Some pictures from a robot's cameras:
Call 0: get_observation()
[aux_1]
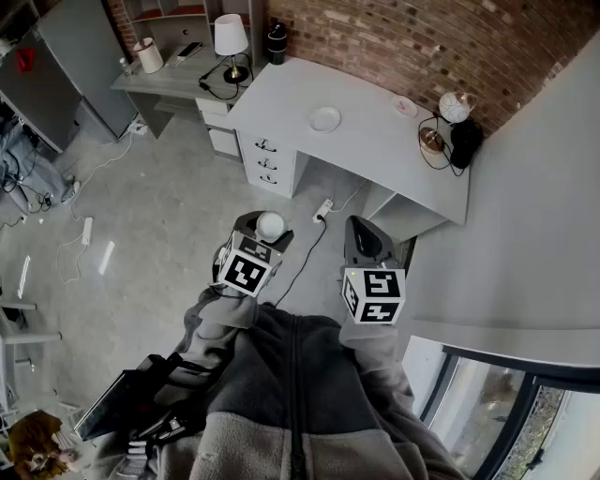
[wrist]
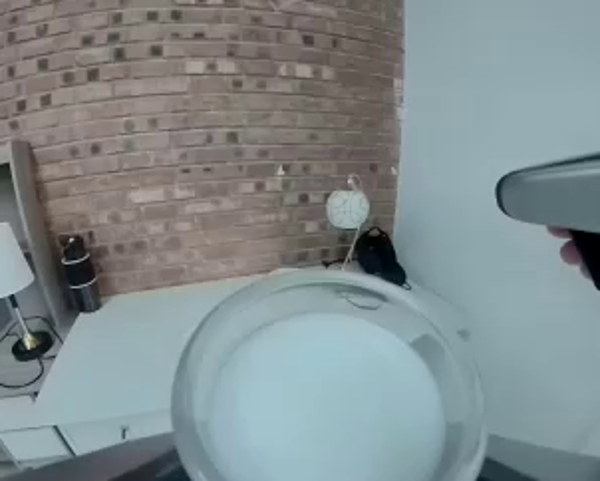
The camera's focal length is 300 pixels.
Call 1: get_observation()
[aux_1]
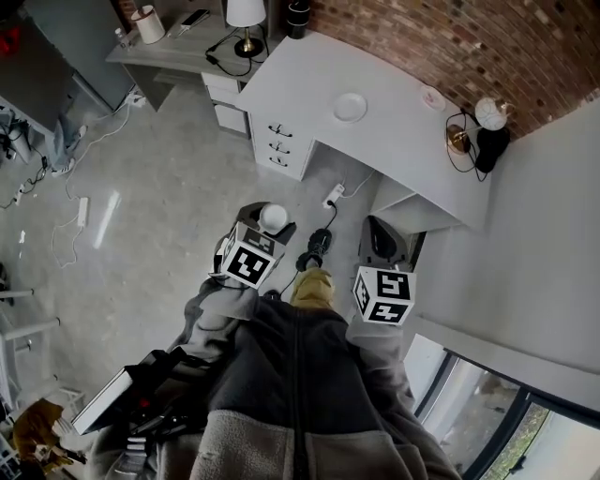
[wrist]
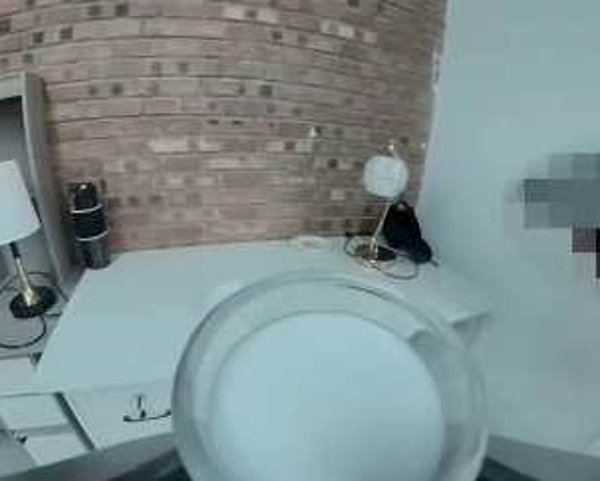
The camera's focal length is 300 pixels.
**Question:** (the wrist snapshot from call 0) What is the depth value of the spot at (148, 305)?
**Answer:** ~36.6 inches

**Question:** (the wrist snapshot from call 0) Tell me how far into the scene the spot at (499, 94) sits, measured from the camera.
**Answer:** ~29.9 inches

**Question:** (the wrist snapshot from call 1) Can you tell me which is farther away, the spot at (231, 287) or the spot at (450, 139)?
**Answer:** the spot at (450, 139)

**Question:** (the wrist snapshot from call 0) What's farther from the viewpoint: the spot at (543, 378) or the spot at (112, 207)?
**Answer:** the spot at (112, 207)

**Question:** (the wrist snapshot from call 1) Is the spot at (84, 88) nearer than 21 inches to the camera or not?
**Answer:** no

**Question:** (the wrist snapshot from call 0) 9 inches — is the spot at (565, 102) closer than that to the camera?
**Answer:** no

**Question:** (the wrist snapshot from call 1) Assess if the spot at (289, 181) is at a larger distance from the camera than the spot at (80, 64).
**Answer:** yes

